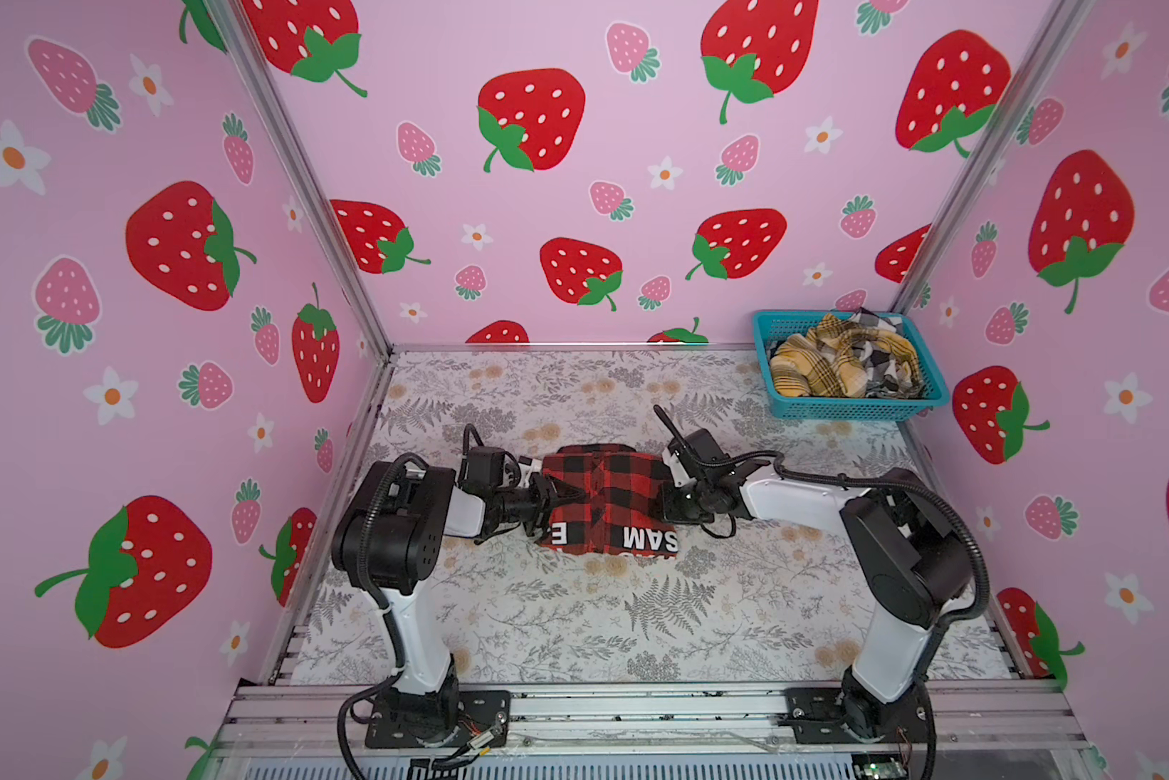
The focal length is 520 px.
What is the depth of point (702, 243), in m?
1.070
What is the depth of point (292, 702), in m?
0.795
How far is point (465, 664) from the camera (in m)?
0.805
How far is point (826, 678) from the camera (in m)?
0.794
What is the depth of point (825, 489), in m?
0.574
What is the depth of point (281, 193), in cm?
91.2
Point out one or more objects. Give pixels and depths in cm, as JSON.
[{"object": "aluminium base rail frame", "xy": [255, 738], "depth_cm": 74.4}, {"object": "teal plastic basket", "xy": [818, 366], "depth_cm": 105.8}, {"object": "yellow plaid shirt", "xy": [824, 362], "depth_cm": 105.9}]
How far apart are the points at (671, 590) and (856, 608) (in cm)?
30.5
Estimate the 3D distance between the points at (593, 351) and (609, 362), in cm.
4.7
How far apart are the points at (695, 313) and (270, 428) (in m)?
0.870
